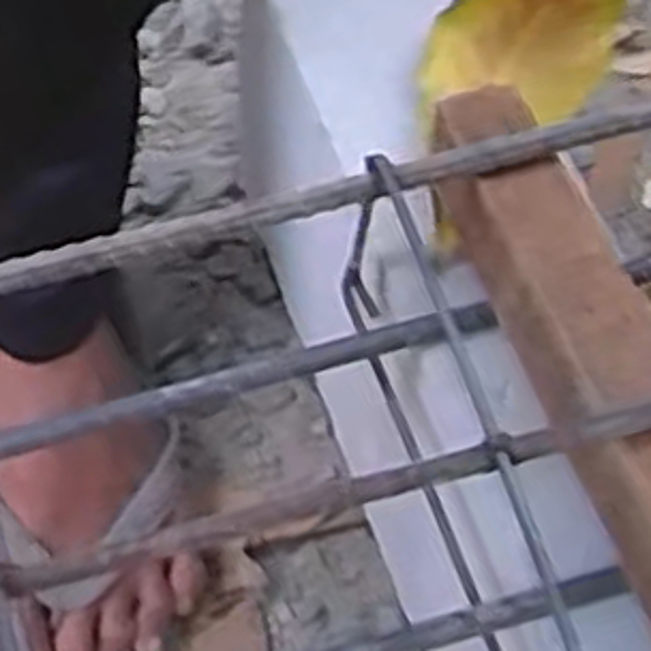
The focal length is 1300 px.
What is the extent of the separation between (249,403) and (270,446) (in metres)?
0.03

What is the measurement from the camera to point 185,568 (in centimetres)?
64.9

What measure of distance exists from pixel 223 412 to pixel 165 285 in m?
0.09

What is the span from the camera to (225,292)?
0.75 m

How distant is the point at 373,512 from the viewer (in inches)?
26.00

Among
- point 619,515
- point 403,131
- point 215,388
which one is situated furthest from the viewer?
point 403,131

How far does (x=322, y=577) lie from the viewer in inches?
26.34

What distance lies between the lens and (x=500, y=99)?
1.595ft

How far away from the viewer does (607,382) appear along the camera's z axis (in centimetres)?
43.6

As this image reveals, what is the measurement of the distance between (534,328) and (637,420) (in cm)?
5.9

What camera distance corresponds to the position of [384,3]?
58.9 cm

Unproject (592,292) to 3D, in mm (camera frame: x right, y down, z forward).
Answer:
(92, -12, 451)

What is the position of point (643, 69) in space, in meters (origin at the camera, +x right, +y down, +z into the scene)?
(0.200, -0.161, 0.813)

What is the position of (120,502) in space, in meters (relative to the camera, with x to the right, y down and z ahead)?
(-0.101, 0.087, 0.651)

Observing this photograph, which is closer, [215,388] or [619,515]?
[619,515]

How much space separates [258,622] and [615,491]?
0.27 meters

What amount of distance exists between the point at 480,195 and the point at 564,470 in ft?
0.34

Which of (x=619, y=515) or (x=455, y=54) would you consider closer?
(x=619, y=515)

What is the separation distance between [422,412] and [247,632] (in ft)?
0.63

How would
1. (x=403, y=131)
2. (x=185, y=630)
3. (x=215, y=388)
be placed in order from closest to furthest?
(x=215, y=388) < (x=403, y=131) < (x=185, y=630)

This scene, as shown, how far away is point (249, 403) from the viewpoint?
2.338 feet

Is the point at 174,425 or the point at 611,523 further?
the point at 174,425

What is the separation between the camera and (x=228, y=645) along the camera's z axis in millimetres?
650
